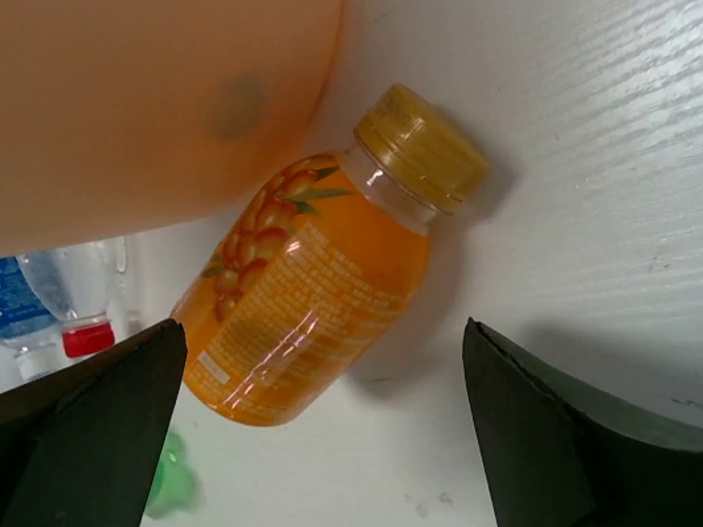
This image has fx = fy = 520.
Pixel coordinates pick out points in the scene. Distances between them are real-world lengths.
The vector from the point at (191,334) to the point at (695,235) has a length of 14.5 cm.
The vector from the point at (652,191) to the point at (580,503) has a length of 9.3 cm.
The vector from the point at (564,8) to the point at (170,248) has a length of 24.5 cm.
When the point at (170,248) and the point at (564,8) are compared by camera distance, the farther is the point at (170,248).
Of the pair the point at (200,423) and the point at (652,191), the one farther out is the point at (200,423).
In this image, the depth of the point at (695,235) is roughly 13.1 cm.
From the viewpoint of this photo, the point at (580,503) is 7.6 cm away.
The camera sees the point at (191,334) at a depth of 16.4 cm.
